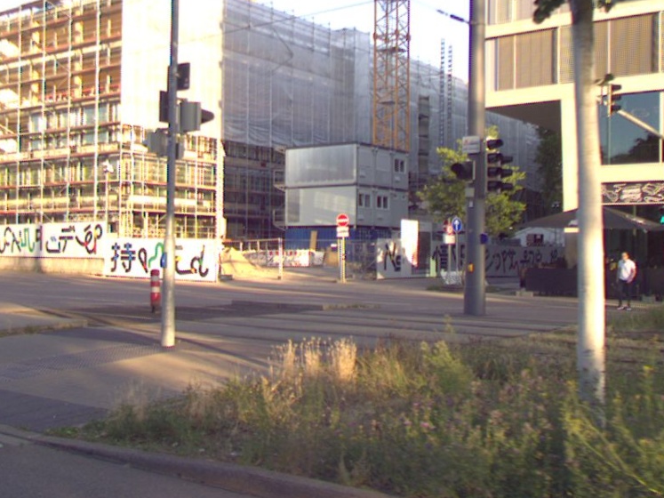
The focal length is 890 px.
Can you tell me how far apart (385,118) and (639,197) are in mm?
37102

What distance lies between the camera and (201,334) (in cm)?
1323

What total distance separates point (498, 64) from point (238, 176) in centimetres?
3533

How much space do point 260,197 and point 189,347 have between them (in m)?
64.2

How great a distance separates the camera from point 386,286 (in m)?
42.5

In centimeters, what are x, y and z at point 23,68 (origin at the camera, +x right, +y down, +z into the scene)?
(-2529, -1438, 7013)

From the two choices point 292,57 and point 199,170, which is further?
point 292,57

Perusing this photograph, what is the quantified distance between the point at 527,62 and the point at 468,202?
291 inches

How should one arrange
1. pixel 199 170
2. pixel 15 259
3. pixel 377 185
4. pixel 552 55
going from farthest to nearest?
pixel 199 170 → pixel 377 185 → pixel 15 259 → pixel 552 55

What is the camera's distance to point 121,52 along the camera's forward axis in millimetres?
60810

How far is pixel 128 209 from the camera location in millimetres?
63305

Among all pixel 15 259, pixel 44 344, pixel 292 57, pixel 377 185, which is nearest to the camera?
pixel 44 344

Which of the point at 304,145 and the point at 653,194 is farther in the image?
the point at 304,145

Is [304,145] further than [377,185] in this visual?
Yes

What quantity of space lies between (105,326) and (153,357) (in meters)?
4.65

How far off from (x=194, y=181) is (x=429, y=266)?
25220 millimetres

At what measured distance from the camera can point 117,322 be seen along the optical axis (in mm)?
15249

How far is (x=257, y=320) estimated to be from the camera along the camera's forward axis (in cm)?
1636

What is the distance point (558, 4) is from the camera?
571 centimetres

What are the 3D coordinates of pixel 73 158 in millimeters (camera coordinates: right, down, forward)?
(-19146, -6456, 63656)

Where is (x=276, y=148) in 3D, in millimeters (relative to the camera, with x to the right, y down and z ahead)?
(-4944, -8368, 75670)

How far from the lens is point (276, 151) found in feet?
248

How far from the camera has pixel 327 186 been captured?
205ft
